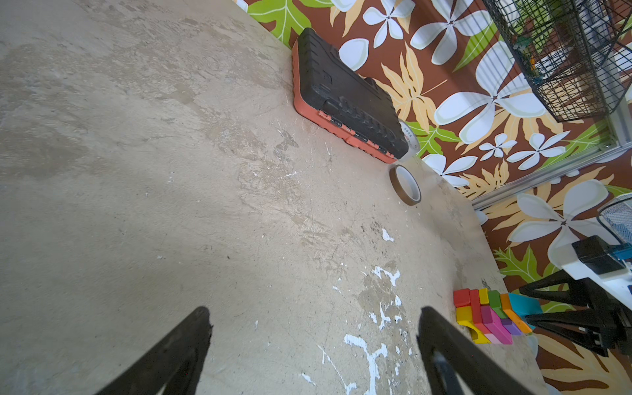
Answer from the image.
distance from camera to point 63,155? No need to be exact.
approximately 17cm

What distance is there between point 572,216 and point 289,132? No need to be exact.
approximately 87cm

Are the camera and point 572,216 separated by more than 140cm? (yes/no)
no

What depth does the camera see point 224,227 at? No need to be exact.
approximately 22cm

